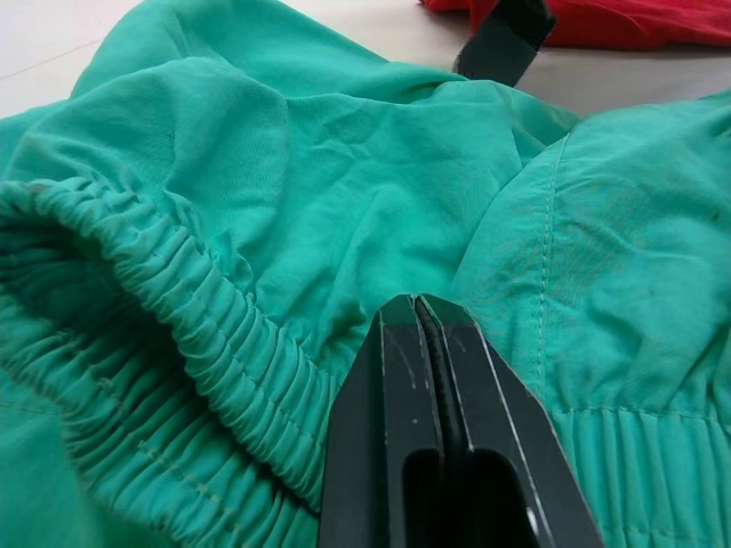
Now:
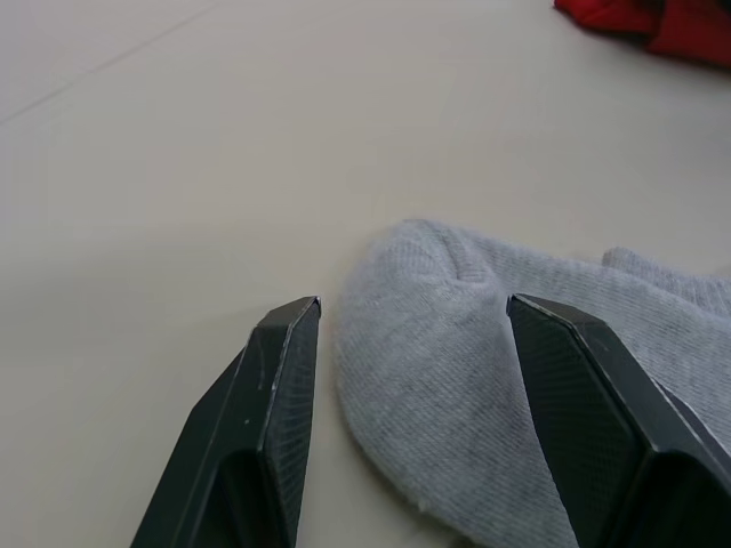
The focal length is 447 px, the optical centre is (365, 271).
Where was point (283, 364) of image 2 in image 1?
on the gripper
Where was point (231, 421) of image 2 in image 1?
on the gripper
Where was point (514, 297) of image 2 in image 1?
on the gripper
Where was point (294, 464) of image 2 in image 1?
on the gripper
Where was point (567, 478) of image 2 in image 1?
on the gripper
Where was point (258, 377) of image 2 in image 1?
on the gripper
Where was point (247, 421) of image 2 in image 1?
on the gripper
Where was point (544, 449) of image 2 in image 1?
on the gripper
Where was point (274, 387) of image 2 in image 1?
on the gripper
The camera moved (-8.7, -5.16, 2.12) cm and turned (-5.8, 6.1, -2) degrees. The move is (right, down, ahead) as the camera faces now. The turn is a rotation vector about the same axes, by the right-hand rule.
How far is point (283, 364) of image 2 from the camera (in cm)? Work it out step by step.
Same point in image 1: it moves with the camera, so can't triangulate
Depth by eye ≈ 6.9 cm
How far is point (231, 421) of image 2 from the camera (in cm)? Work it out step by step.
Same point in image 1: it moves with the camera, so can't triangulate
Depth by eye ≈ 6.1 cm
